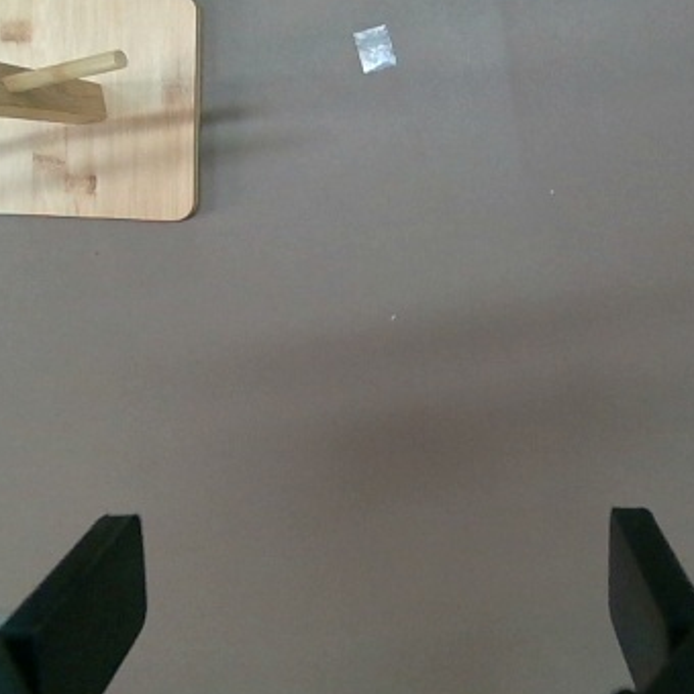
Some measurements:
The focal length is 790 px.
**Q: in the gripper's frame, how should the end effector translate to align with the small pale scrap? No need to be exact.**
About 3 cm to the left and 16 cm up.

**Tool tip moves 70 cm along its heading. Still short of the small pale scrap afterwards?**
no

